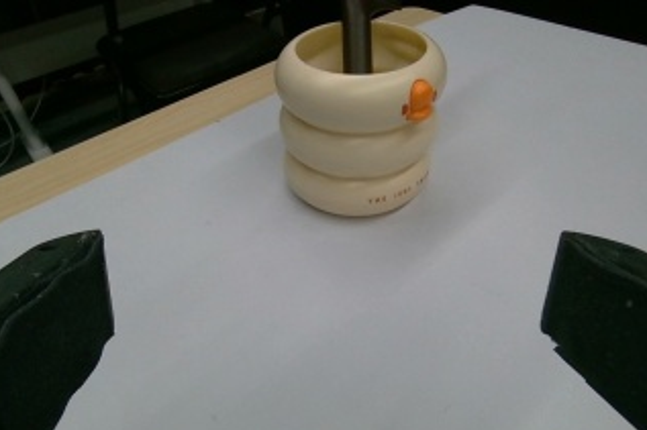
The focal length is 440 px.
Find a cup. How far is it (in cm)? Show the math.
Position in the image: (360, 119)
Opposite edges: (280, 118), (437, 118)
Size in pixels = 437 - 280 = 157 px
True size ≈ 9.5 cm
Depth = focal length · true size / size in pixels = 440 · 9.5 / 157 = 26.6 cm
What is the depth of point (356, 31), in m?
0.254
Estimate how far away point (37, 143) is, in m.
1.468
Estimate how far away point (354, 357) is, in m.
0.228
